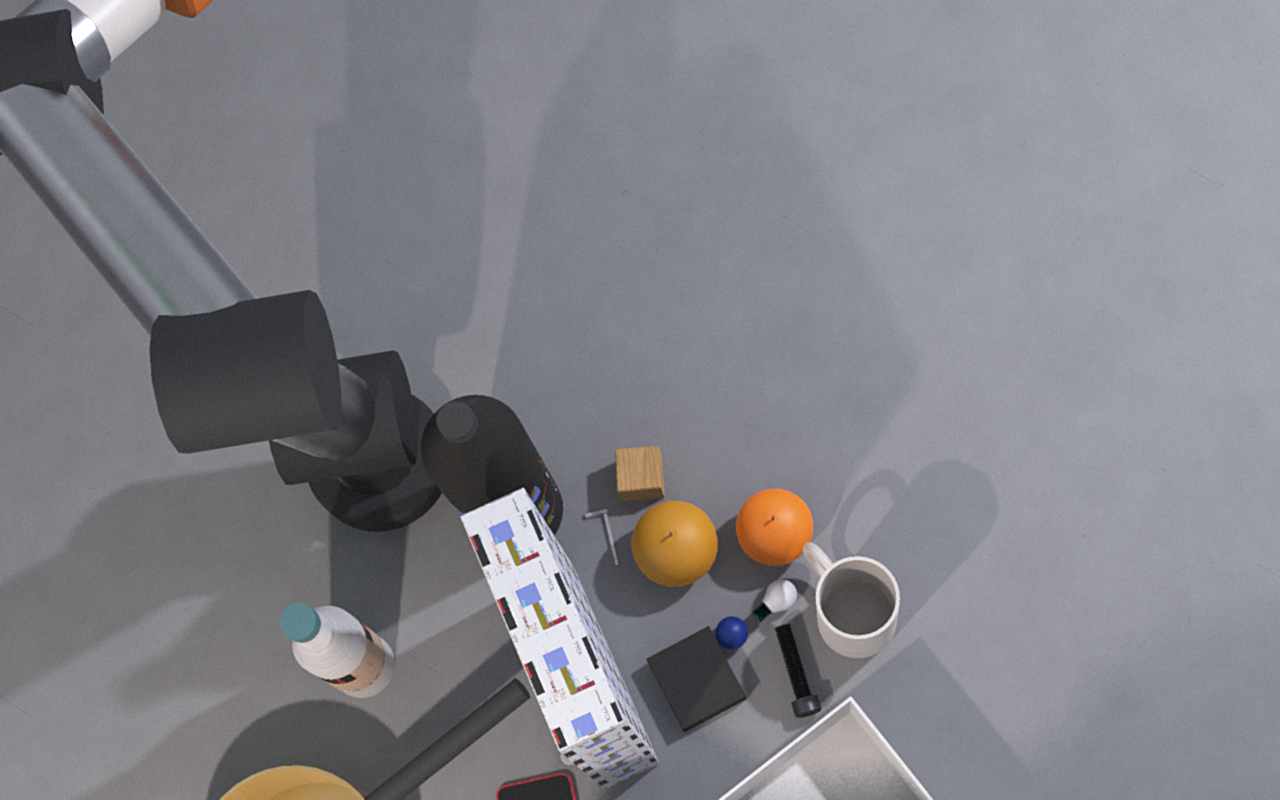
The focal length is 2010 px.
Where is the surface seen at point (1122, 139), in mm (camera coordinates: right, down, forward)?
(463, -250, 1928)

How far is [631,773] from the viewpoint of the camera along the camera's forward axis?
1784 mm

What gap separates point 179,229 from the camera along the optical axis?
1479mm

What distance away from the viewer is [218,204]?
200.2cm

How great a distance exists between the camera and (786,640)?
180.6 cm

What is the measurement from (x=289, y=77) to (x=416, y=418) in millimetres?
404

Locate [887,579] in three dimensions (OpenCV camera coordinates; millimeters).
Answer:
(215, 156, 1748)

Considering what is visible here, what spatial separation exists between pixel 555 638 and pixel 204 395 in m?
0.333

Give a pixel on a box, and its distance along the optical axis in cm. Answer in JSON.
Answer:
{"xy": [559, 641], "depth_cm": 154.1}

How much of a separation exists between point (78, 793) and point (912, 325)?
0.888m

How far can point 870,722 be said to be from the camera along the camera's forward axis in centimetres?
171.7

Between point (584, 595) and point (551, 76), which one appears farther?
point (551, 76)

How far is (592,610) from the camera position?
1845 mm

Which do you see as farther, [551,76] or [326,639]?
[551,76]

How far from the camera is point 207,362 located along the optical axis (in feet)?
4.601

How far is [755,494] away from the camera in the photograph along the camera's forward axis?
1.817 metres

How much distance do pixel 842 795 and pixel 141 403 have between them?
76.9 cm

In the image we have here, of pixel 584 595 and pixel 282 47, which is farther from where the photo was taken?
pixel 282 47
